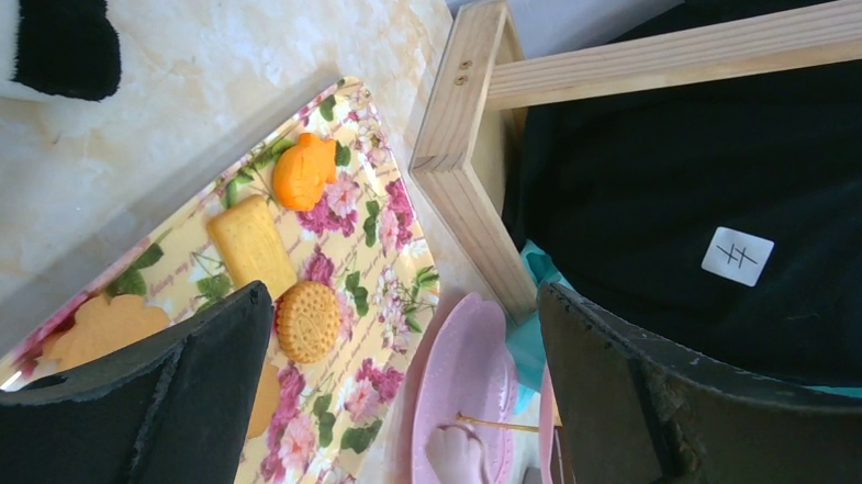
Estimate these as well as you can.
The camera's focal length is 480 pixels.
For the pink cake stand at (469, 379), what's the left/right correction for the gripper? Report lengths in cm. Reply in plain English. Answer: Should be 7.1 cm to the right.
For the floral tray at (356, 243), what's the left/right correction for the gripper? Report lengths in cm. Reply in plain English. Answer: Should be 3.4 cm to the left.
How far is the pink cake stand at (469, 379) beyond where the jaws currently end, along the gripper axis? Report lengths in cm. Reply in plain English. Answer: About 12.8 cm along the axis.
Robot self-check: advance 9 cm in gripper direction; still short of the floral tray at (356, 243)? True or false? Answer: True
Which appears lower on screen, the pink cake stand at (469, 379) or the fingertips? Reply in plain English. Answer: In the photo, the pink cake stand at (469, 379) appears lower than the fingertips.
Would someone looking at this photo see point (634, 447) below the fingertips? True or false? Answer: True.
